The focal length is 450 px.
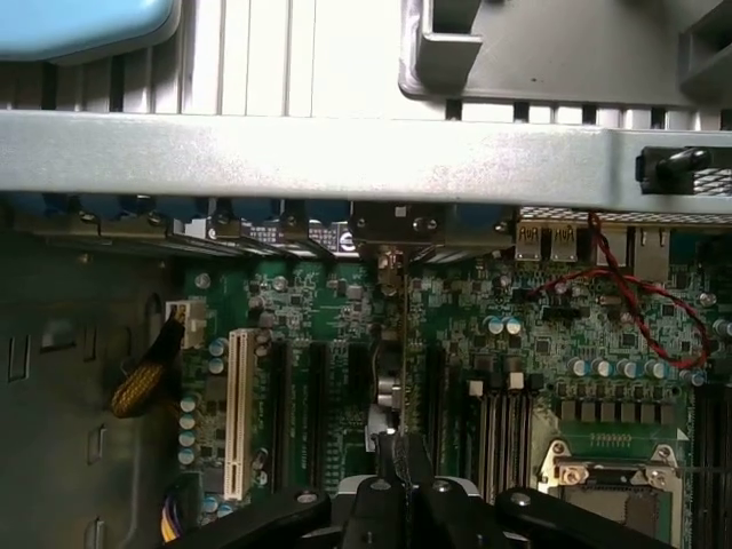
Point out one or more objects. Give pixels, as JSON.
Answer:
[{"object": "gpu", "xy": [396, 344]}]

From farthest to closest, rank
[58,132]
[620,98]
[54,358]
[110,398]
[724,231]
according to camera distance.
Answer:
[620,98]
[724,231]
[110,398]
[54,358]
[58,132]

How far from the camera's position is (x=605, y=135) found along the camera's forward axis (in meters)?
0.09

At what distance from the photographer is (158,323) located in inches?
9.17

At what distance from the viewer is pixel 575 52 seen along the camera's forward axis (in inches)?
10.06

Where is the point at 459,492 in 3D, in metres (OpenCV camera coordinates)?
(0.022, 0.049, 0.103)

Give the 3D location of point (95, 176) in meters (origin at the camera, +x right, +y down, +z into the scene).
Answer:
(-0.055, -0.021, 0.091)

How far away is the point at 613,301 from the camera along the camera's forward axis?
0.24 metres

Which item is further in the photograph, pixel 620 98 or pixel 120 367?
pixel 620 98

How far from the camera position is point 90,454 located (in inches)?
7.06

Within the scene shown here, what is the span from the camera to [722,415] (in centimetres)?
23.5

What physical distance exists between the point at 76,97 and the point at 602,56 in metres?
0.31

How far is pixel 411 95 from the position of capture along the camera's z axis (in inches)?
10.24

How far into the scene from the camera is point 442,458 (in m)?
0.24

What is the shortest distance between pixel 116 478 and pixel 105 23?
223mm

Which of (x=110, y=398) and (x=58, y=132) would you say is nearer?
(x=58, y=132)

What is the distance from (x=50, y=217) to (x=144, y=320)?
0.316ft

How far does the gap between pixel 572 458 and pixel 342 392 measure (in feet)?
0.42
